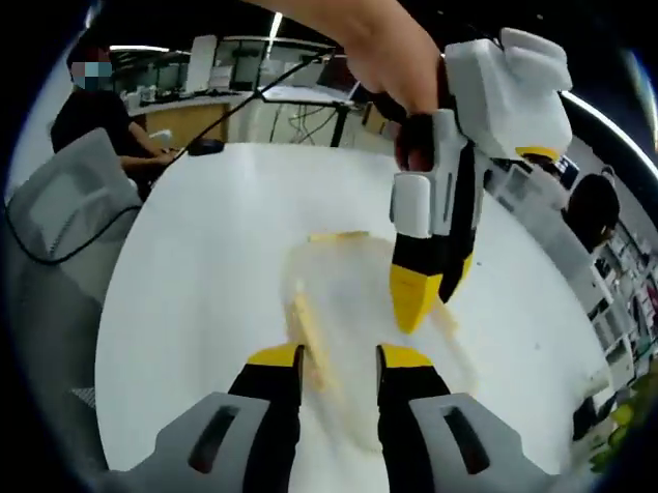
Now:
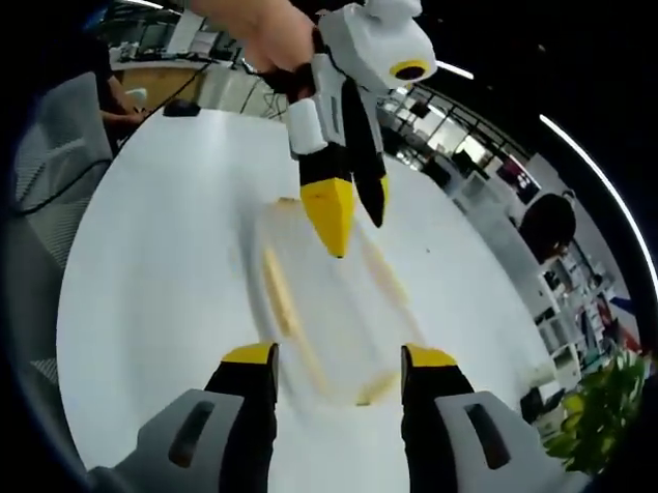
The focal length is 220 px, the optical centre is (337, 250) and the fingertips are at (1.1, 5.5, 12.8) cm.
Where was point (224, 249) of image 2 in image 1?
[259, 289]
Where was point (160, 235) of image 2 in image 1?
[194, 280]
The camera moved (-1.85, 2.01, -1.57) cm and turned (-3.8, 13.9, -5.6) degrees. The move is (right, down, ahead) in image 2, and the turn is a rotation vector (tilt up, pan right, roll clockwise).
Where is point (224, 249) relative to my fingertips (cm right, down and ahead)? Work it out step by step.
In image 1: (259, 289)
Lens distortion: too large to triangulate
Depth ≈ 21.3 cm
Right of the camera ≈ -12.0 cm
Down from the camera ≈ -0.1 cm
From the fingertips = (right, down, depth) − fingertips = (-12.0, -0.1, 21.3) − (1.1, 5.5, 12.8) = (-13.1, -5.6, 8.5) cm
Between the fingers? no
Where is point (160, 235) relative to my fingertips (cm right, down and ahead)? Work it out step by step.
In image 1: (194, 280)
Lens distortion: too large to triangulate
Depth ≈ 17.7 cm
Right of the camera ≈ -18.8 cm
Down from the camera ≈ -1.5 cm
From the fingertips = (right, down, depth) − fingertips = (-18.8, -1.5, 17.7) − (1.1, 5.5, 12.8) = (-19.9, -7.0, 4.9) cm
Between the fingers? no
